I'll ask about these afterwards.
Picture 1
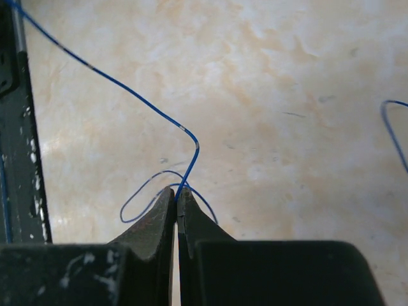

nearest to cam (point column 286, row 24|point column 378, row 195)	Point column 378, row 195
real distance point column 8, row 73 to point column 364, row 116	0.400 metres
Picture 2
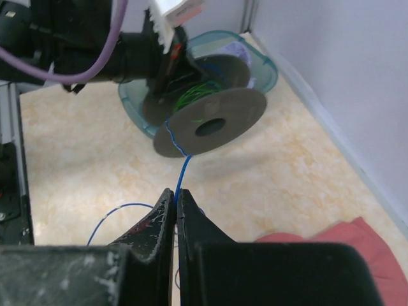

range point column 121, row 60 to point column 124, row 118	0.402 metres
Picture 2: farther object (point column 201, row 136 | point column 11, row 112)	Point column 11, row 112
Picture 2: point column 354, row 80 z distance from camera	0.621 metres
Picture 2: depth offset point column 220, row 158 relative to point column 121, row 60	0.341 metres
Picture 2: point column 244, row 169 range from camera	0.637 metres
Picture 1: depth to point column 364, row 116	0.203 metres
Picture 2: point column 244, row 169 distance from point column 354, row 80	0.307 metres
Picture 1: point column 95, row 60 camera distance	0.301 metres
